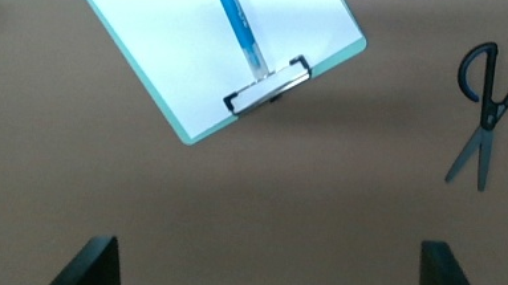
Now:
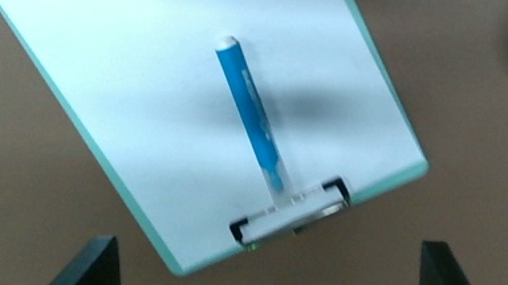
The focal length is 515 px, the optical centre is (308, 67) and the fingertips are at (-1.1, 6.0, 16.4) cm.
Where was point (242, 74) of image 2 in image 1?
out of view
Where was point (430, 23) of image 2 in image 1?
out of view
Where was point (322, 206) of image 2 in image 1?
[291, 78]
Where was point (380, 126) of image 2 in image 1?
[328, 14]
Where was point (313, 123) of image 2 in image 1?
[279, 15]
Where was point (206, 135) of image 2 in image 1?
[201, 29]
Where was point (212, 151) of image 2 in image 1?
[208, 42]
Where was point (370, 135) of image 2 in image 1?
[322, 21]
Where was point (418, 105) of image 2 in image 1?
out of view
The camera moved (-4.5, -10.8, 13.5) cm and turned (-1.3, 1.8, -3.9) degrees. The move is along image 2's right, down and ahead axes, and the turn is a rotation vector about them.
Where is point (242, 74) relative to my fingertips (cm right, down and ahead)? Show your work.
In image 1: out of view, so can't triangulate
Estimated depth ≈ 35.2 cm
Right of the camera = (x - centre x) × depth / focal length = (242 - 308) × 35.2 / 515 = -4.5 cm
Down from the camera = (y - centre y) × depth / focal length = (74 - 67) × 35.2 / 515 = 0.5 cm
From the fingertips = (right, down, depth) - fingertips = (-4.5, 0.5, 35.2) - (-1.1, 6.0, 16.4) = (-3.4, -5.5, 18.8) cm
If I closed now, would that point be between the fingertips? no
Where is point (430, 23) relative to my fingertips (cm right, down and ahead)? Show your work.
In image 1: out of view, so can't triangulate
Estimated depth ≈ 35.7 cm
Right of the camera = (x - centre x) × depth / focal length = (430 - 308) × 35.7 / 515 = 8.5 cm
Down from the camera = (y - centre y) × depth / focal length = (23 - 67) × 35.7 / 515 = -3.1 cm
From the fingertips = (right, down, depth) - fingertips = (8.5, -3.1, 35.7) - (-1.1, 6.0, 16.4) = (9.6, -9.1, 19.3) cm
If I closed now, would that point be between the fingertips? no
